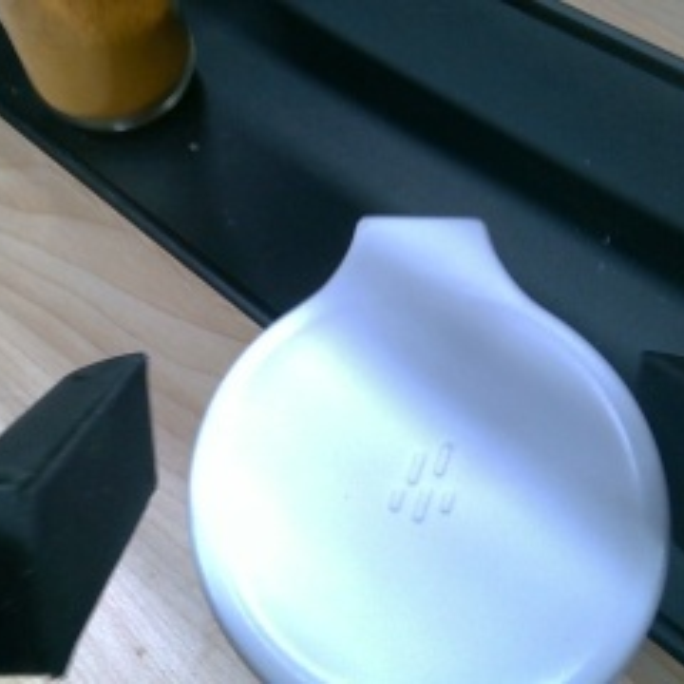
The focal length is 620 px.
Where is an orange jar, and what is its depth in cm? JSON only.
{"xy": [101, 49], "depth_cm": 21.9}
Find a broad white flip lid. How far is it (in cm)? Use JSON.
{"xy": [434, 537], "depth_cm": 7.2}
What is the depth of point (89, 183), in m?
0.242
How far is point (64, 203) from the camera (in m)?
0.260
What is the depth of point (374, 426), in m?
0.078
